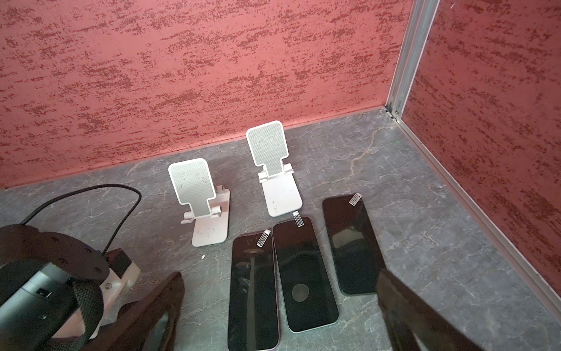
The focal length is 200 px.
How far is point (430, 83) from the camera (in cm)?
42.7
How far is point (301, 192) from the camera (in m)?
0.397
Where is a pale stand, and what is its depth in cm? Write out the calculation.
Location: (207, 200)
Endpoints: (193, 159), (214, 243)
Span in the image = sqrt((214 - 193)^2 + (243 - 159)^2) = 87 px
Real span: about 14.5 cm
Distance = focal length * real span / span in the image = 200 * 14.5 / 87 = 33.3 cm
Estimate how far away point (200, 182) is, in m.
0.331
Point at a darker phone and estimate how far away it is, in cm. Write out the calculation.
Location: (254, 302)
Endpoints: (230, 291), (276, 291)
Span in the image = 276 - 230 = 46 px
Real span: about 7.0 cm
Distance = focal length * real span / span in the image = 200 * 7.0 / 46 = 30.4 cm
